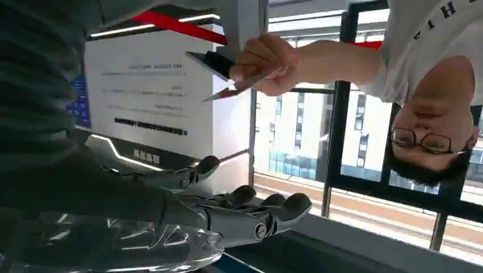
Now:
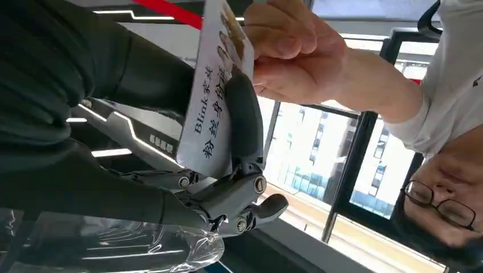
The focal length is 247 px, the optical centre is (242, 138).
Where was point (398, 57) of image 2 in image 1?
[358, 28]
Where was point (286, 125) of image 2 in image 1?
[266, 117]
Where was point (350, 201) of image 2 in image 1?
[341, 174]
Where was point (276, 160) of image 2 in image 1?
[263, 151]
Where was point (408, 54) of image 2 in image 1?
[366, 25]
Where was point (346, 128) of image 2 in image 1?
[323, 107]
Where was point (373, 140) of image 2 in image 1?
[351, 114]
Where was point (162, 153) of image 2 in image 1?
[149, 166]
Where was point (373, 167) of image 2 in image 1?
[356, 139]
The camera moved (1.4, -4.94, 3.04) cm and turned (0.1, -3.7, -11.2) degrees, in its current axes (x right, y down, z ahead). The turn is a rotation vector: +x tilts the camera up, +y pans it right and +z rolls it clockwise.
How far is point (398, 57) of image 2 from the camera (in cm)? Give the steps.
In image 1: (358, 28)
Lens distortion: small
Corrected for the turn = (358, 28) rotated by (-0.1, 3.7, 11.2) degrees = (398, 52)
Parallax in y = 52 - 57 = -5 px, too small to triangulate
Depth by eye: about 314.9 cm
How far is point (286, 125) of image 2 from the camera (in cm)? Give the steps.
In image 1: (266, 117)
Lens distortion: small
Corrected for the turn = (266, 117) rotated by (-0.1, 3.7, 11.2) degrees = (286, 124)
Parallax in y = 124 - 125 = -1 px, too small to triangulate
Depth by eye: about 422.2 cm
